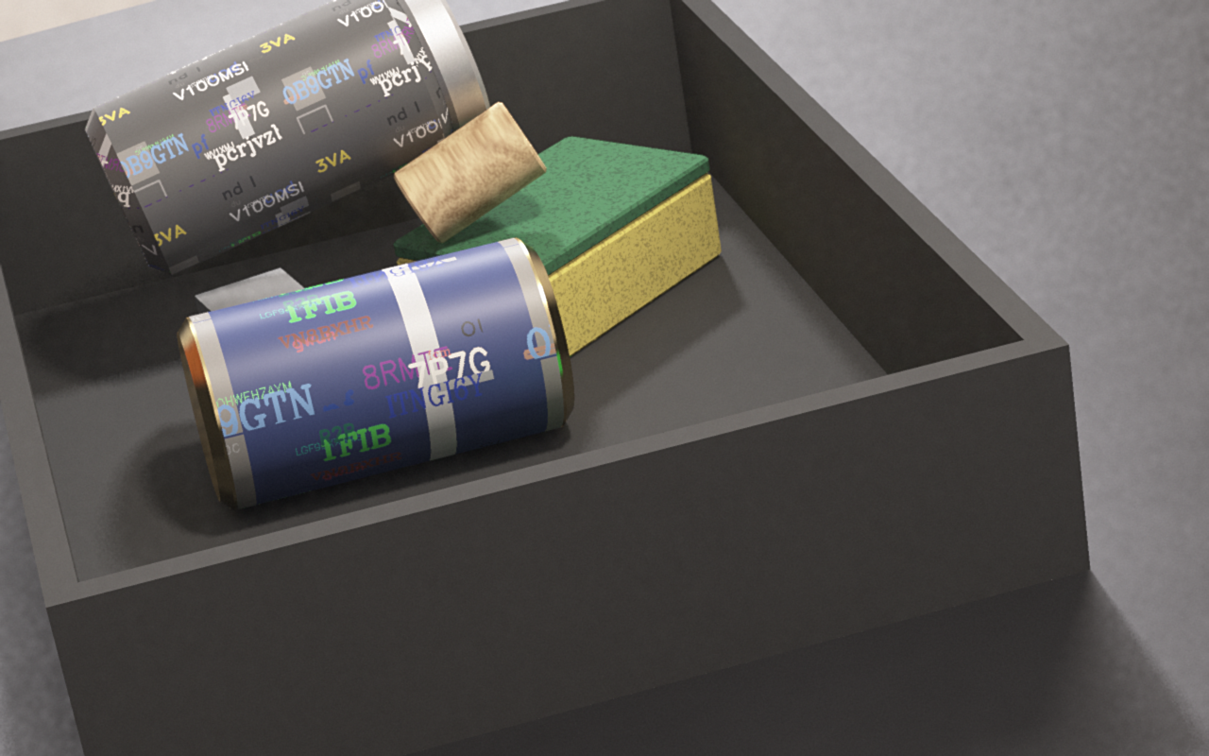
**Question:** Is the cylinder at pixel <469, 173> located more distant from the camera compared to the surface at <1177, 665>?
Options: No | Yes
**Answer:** Yes

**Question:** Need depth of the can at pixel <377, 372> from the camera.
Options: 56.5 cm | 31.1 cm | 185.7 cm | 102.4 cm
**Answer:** 102.4 cm

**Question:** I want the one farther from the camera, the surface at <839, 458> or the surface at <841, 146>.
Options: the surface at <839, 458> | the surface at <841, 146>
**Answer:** the surface at <841, 146>

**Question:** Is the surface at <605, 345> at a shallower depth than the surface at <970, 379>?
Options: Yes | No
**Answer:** No

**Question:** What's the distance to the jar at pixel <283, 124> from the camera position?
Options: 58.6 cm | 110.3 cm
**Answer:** 110.3 cm

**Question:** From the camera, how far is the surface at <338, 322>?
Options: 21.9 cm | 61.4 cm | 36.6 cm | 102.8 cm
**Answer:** 102.8 cm

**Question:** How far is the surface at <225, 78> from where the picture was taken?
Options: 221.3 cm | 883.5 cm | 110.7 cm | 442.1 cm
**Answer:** 110.7 cm

